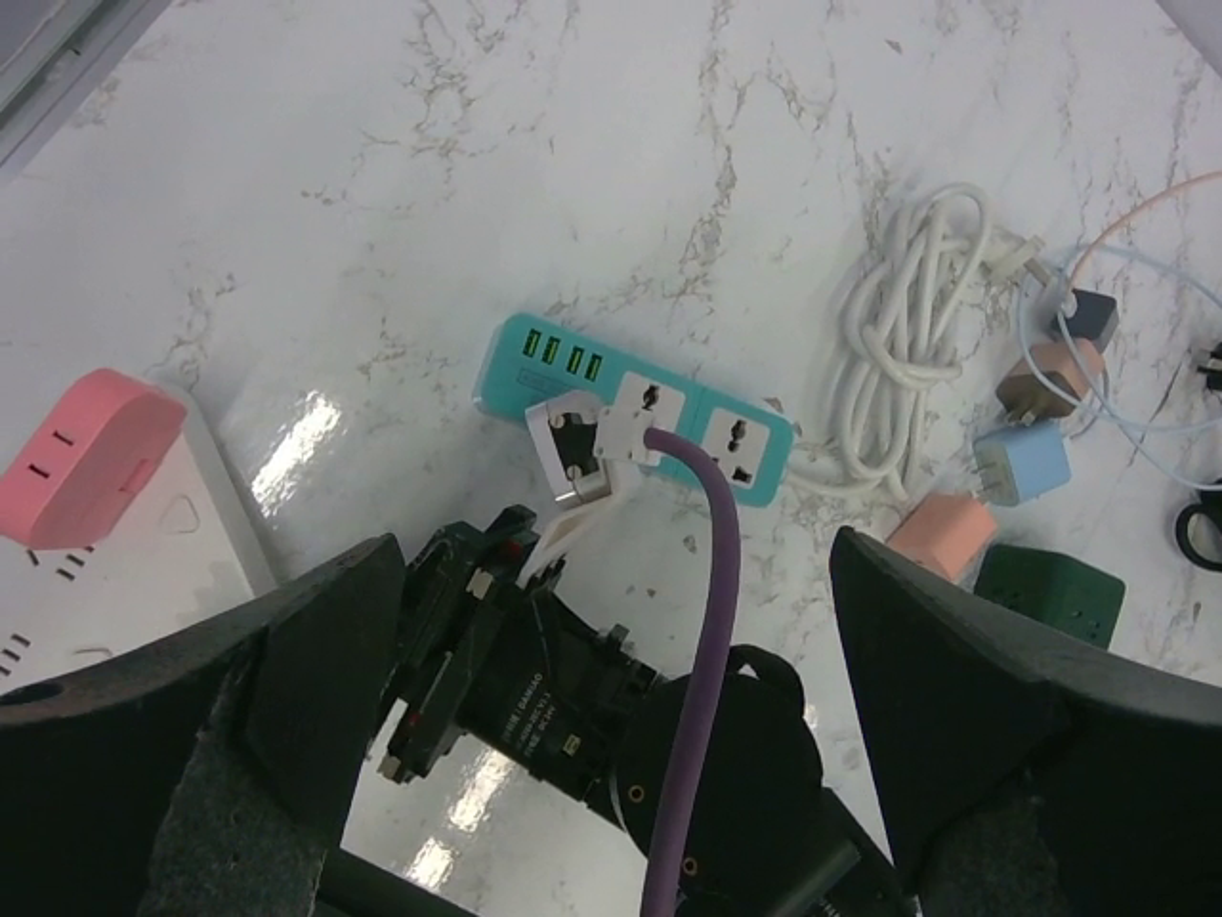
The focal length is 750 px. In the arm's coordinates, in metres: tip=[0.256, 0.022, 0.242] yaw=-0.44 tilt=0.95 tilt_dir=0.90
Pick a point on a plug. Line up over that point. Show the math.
Plug: at (86, 461)
Where the gripper would land: (507, 524)
Gap right in the picture ≈ -0.140 m
Gap up in the picture ≈ 0.023 m
Picture right, in the arm's axes = (cos(yaw), sin(yaw)) = (cos(-0.44), sin(-0.44)) = (0.905, -0.426)
Picture up, in the arm's axes = (-sin(yaw), cos(yaw)) = (0.426, 0.905)
Move = gap right * picture right + gap up * picture up = -0.140 * (0.905, -0.426) + 0.023 * (0.426, 0.905) = (-0.117, 0.080) m
Goal = tip + move = (0.256, 0.022) + (-0.117, 0.080) = (0.139, 0.102) m
Distance to move = sqrt((-0.117)^2 + 0.080^2) = 0.142 m
Lined up to begin with (within 0.02 m)? 0.142 >= 0.02, so no
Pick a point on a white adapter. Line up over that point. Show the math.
White adapter: at (583, 440)
Where the gripper would land: (507, 524)
Gap right in the picture ≈ 0.023 m
Gap up in the picture ≈ 0.031 m
Picture right, in the arm's axes = (cos(yaw), sin(yaw)) = (cos(-0.44), sin(-0.44)) = (0.905, -0.426)
Picture up, in the arm's axes = (-sin(yaw), cos(yaw)) = (0.426, 0.905)
Move = gap right * picture right + gap up * picture up = 0.023 * (0.905, -0.426) + 0.031 * (0.426, 0.905) = (0.034, 0.018) m
Goal = tip + move = (0.256, 0.022) + (0.034, 0.018) = (0.290, 0.040) m
Distance to move = sqrt(0.034^2 + 0.018^2) = 0.038 m
Lined up to begin with (within 0.02 m)? 0.038 >= 0.02, so no
